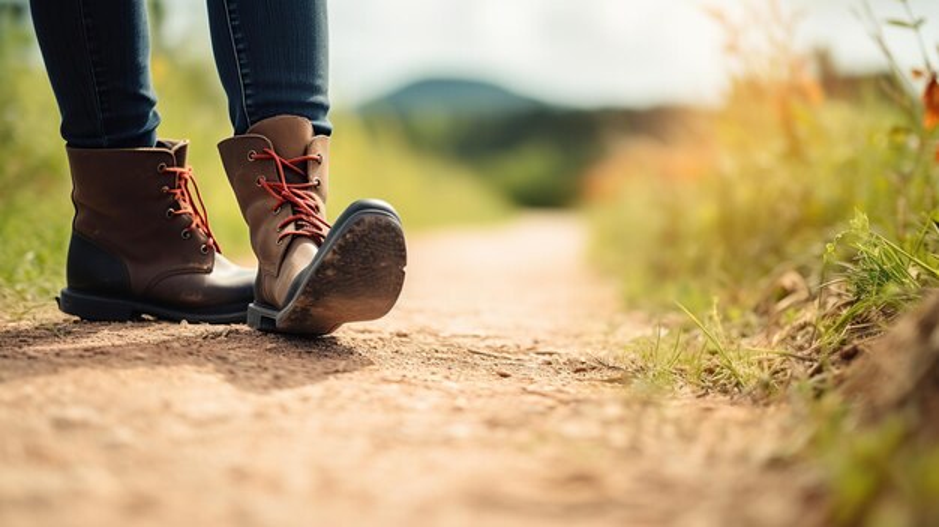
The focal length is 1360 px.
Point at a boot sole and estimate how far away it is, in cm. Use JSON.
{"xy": [141, 310], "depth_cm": 197.1}
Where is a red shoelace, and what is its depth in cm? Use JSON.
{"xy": [296, 197], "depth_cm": 185.4}
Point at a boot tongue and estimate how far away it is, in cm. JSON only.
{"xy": [285, 134], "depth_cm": 183.3}
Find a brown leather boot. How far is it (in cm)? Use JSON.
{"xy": [303, 236], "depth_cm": 183.6}
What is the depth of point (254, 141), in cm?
184.2
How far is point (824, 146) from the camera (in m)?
2.729
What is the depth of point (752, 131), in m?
2.919
